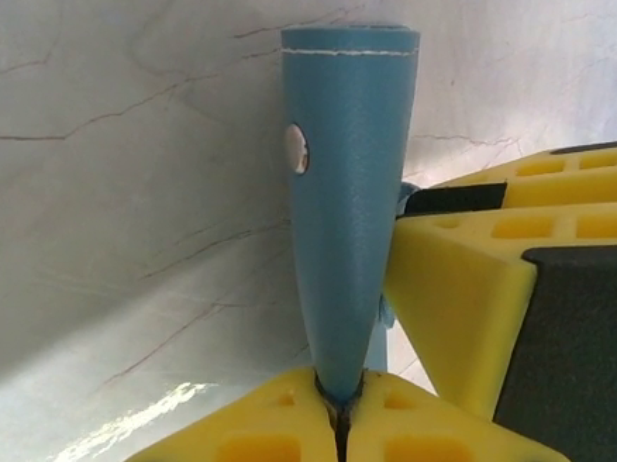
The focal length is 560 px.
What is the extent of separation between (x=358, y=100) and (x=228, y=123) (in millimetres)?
48

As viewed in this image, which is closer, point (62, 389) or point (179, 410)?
point (62, 389)

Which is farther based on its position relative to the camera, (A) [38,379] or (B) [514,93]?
(B) [514,93]

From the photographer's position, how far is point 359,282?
0.07m

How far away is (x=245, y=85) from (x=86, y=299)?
0.05 meters

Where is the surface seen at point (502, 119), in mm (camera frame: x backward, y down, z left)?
(-187, -39, -67)

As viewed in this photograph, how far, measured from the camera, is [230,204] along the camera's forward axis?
0.12 m

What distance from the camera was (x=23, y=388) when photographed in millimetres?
100

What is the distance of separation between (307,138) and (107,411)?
0.252 ft

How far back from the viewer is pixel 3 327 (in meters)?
0.09

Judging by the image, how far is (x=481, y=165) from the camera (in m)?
0.19

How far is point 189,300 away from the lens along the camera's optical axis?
0.389 feet

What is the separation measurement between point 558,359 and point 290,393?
39 mm

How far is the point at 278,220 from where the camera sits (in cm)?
12.8

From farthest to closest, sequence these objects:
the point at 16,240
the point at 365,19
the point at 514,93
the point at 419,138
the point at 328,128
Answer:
1. the point at 514,93
2. the point at 419,138
3. the point at 365,19
4. the point at 16,240
5. the point at 328,128

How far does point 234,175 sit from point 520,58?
0.12m

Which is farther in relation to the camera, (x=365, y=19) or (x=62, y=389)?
(x=365, y=19)

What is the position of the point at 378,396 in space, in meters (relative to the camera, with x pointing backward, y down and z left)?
(-0.081, 0.024, -0.010)

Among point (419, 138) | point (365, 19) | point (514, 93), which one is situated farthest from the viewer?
point (514, 93)

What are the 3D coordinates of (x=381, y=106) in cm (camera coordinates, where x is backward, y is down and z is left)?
(-6.8, -1.6, -0.9)

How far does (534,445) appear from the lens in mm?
65

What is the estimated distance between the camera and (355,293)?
0.07 meters

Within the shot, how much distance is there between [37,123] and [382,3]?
81mm
